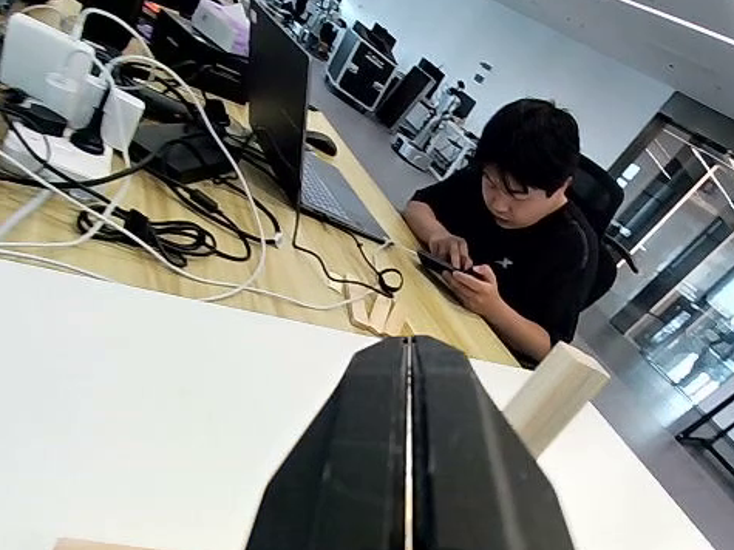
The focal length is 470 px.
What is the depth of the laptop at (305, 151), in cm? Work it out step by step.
True size ≈ 41.9 cm
Edges: (252, 28), (339, 228)
Size in the image = √((339 − 252)² + (228 − 28)²) = 218 px
Depth = focal length × true size ÷ size in the image = 470 × 41.9 ÷ 218 = 90.3 cm
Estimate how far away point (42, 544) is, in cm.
24.6
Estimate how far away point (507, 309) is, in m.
0.99
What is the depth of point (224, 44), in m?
1.02
